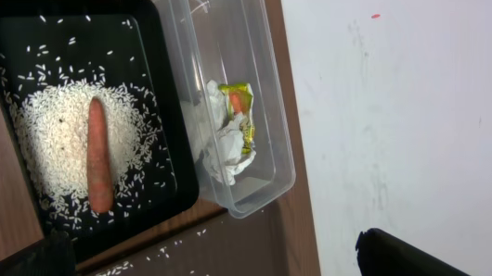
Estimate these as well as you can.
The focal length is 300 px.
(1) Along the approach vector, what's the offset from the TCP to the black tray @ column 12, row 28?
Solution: It's 25.0 centimeters.
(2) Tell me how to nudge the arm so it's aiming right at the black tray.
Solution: Shift it 20.4 centimeters to the left and 4.1 centimeters up.
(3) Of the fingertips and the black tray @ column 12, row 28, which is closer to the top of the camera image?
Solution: The black tray @ column 12, row 28 is closer to the top edge than the fingertips.
